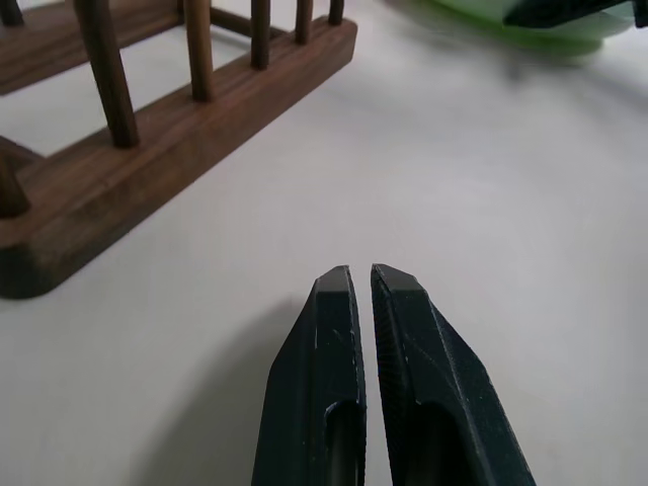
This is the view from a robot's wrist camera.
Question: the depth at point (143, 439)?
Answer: 3.7 inches

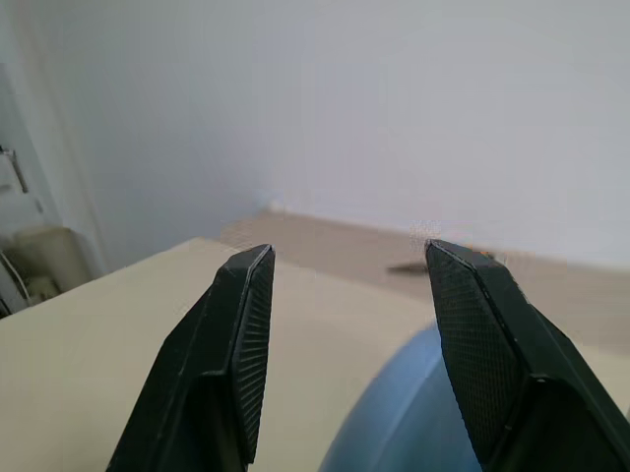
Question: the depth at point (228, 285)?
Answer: 2.9 inches

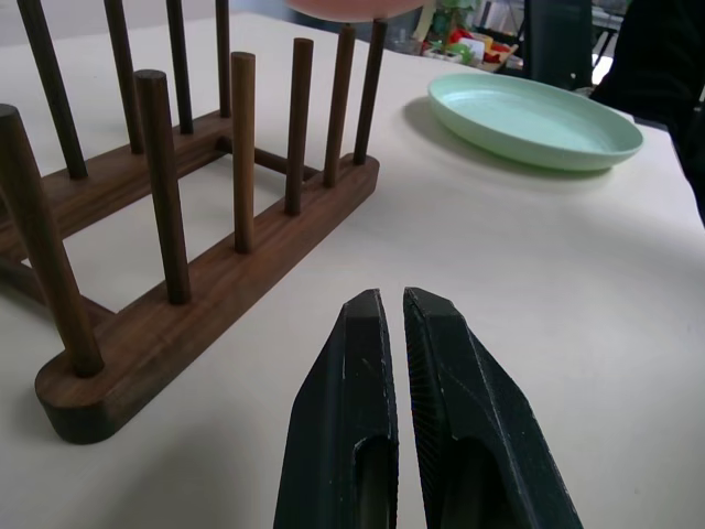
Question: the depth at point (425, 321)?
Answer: 3.1 inches

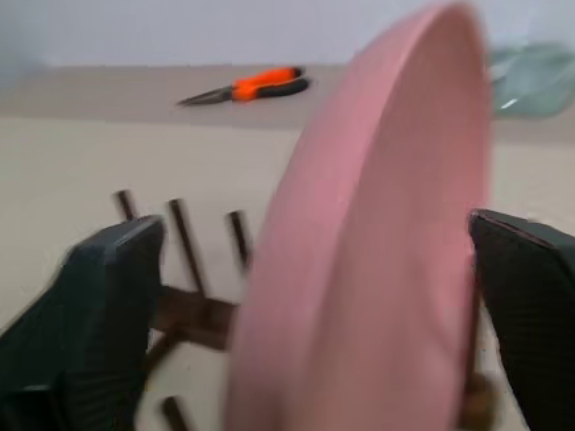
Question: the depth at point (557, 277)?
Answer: 2.8 inches

